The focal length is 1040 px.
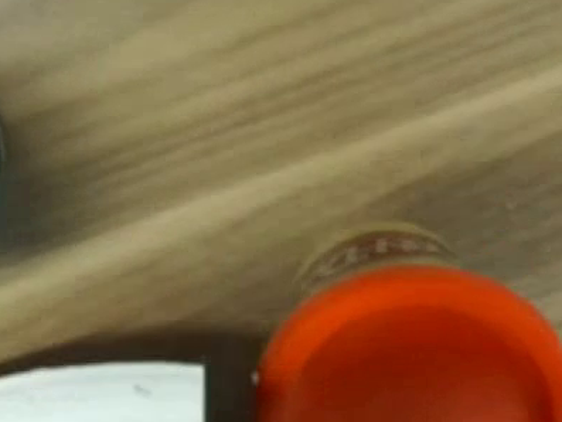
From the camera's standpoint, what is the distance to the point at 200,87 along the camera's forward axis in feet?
0.757

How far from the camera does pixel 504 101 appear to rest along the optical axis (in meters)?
0.235

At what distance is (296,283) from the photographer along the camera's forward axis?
24.8 centimetres

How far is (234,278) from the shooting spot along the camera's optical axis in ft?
0.811

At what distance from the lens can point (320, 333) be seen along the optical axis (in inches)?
5.95

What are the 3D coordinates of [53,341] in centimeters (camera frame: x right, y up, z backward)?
(-5.6, -3.2, -25.2)

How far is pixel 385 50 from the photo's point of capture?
0.229 meters

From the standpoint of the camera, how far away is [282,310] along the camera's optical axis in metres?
0.251

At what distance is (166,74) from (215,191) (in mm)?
29

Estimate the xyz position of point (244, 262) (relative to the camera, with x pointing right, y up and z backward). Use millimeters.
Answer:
(-9, -12, -246)

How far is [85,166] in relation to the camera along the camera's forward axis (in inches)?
9.31

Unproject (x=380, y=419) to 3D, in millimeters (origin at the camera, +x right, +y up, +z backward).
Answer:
(15, -31, -154)

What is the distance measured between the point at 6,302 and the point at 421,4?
0.119 m

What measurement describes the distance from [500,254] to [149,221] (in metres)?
0.083

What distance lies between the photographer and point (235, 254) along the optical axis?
245 mm

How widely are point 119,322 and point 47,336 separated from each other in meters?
0.018

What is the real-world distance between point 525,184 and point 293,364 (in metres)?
0.108
